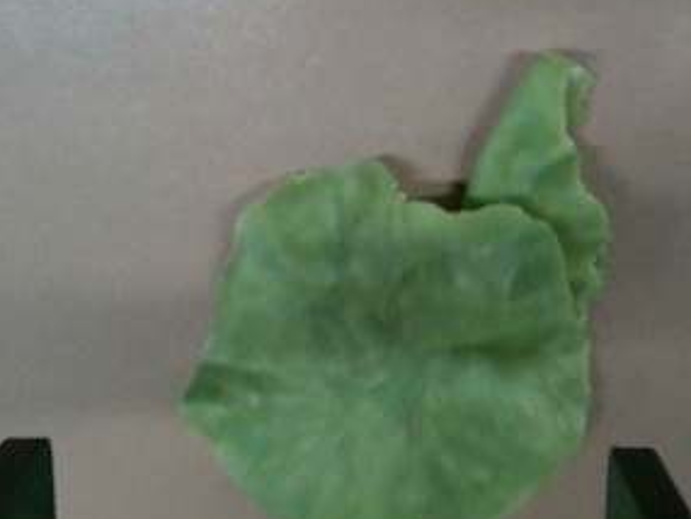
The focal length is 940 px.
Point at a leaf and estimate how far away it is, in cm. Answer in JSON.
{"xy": [391, 381], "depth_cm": 25.0}
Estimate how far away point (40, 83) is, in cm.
24.5
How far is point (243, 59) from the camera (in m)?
0.242
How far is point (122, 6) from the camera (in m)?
0.241
